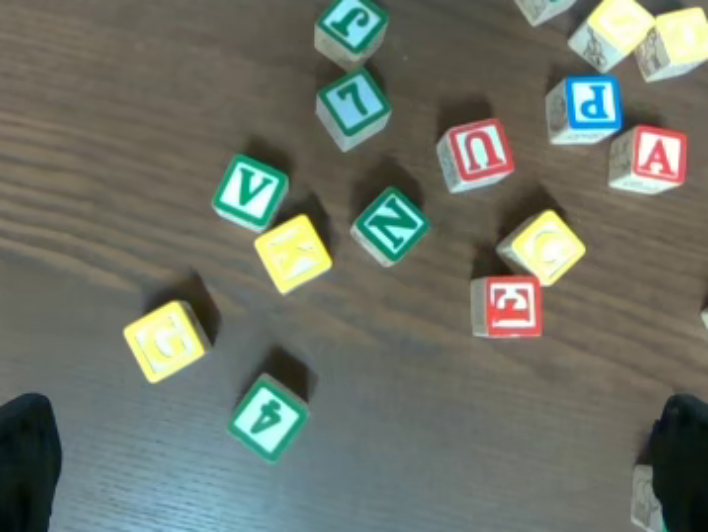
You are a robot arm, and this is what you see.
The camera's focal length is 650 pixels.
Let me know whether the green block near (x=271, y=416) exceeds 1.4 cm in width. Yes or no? Yes.
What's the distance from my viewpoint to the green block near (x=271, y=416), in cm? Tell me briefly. It's roughly 30.9 cm from the lens.
